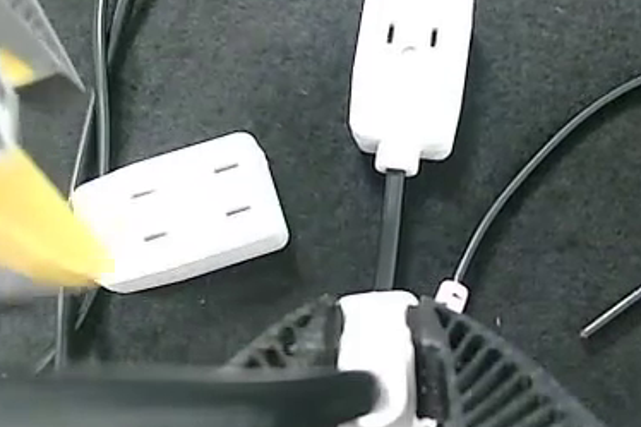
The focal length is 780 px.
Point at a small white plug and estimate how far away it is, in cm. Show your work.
Position in the image: (187, 213)
Endpoints: (161, 155), (198, 274)
Apparent size = √((198 - 161)² + (274 - 155)²) = 125 px
Actual size ≈ 3.2 cm
Depth = focal length × actual size / apparent size = 780 × 3.2 / 125 = 20.0 cm
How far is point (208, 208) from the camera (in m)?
0.193
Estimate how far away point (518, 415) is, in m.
0.103
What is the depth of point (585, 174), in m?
0.215
